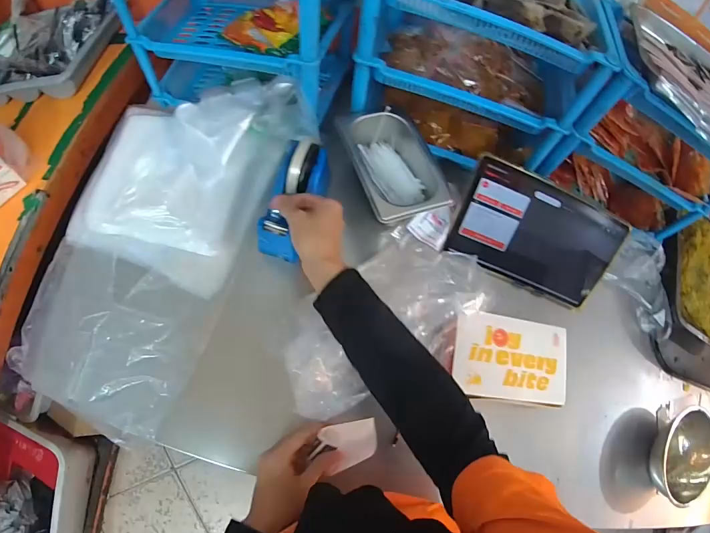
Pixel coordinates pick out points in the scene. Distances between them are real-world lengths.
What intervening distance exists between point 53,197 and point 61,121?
0.534 ft

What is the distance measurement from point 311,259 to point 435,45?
0.376 meters

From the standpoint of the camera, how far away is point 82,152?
2.161 ft

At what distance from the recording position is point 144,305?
1.682ft

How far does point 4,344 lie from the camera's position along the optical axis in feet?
1.756

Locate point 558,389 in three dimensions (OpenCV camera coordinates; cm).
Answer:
(27.4, 15.4, 48.2)

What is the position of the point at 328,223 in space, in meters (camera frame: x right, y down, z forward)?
(-0.029, -0.048, 0.450)

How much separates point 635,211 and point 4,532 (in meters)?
1.890

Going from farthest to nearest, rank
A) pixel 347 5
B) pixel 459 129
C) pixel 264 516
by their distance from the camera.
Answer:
pixel 459 129, pixel 347 5, pixel 264 516

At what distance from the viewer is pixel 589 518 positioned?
0.461 metres

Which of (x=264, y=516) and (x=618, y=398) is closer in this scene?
(x=264, y=516)

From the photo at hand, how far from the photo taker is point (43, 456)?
2.981 ft

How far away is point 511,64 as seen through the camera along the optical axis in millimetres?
542

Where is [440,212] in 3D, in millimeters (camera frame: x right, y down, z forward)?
(124, -78, 582)

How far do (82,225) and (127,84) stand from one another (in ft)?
1.229

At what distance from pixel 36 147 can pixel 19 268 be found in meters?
0.241

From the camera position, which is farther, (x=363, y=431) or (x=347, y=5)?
(x=347, y=5)

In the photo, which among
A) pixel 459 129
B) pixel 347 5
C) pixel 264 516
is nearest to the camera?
pixel 264 516

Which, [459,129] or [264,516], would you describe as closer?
[264,516]

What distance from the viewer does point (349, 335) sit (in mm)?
415

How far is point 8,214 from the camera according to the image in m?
0.568

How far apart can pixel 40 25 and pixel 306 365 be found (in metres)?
0.921

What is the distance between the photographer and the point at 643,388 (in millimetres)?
560
